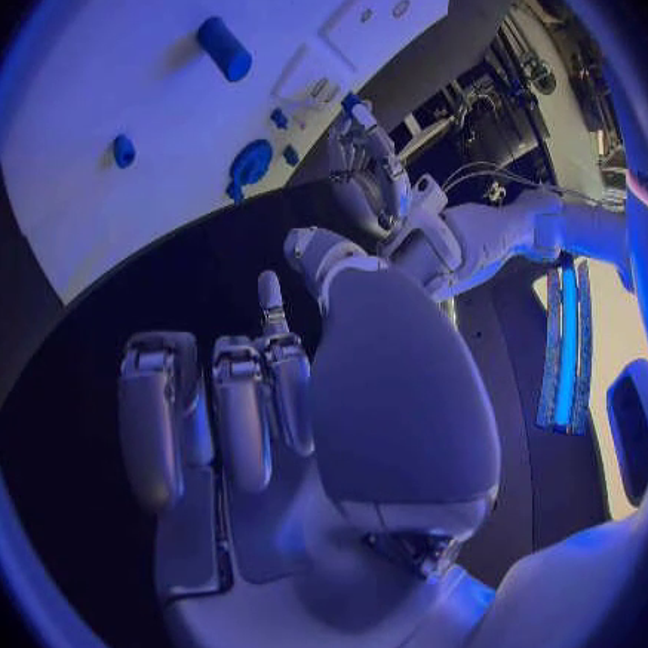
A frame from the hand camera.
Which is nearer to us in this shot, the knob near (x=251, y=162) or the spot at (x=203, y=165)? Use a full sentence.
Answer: Comparing the knob near (x=251, y=162) and the spot at (x=203, y=165), the smaller distance from the camera belongs to the spot at (x=203, y=165).
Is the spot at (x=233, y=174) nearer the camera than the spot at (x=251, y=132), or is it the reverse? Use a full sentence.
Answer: From the camera's viewpoint, the closer of the spot at (x=233, y=174) and the spot at (x=251, y=132) is the spot at (x=251, y=132).
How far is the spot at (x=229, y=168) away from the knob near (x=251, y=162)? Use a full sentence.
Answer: The spot at (x=229, y=168) and the knob near (x=251, y=162) are 1.1 inches apart.
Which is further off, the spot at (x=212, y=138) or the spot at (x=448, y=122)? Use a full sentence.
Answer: Between the spot at (x=212, y=138) and the spot at (x=448, y=122), the one lying at greater depth is the spot at (x=448, y=122).
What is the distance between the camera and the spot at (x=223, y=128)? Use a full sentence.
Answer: The depth of the spot at (x=223, y=128) is 5.4 inches.
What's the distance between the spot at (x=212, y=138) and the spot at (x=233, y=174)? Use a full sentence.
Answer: The spot at (x=212, y=138) and the spot at (x=233, y=174) are 2.7 inches apart.
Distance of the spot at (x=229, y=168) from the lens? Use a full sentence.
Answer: The spot at (x=229, y=168) lies at roughly 7.8 inches from the camera.
